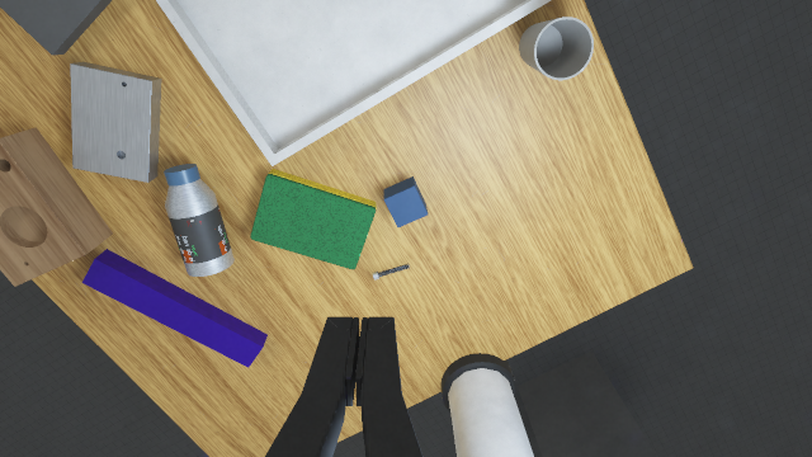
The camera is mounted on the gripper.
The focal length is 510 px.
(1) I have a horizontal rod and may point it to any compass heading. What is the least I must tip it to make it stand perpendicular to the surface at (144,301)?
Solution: ~90 deg
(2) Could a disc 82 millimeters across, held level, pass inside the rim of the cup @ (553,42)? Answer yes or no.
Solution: No
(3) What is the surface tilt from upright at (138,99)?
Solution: ~90 deg
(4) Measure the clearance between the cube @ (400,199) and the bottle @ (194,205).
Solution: ~165 millimeters
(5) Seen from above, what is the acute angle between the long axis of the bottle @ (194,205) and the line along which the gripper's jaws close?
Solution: ~82 deg
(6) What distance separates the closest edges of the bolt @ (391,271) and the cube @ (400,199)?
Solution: ~55 millimeters
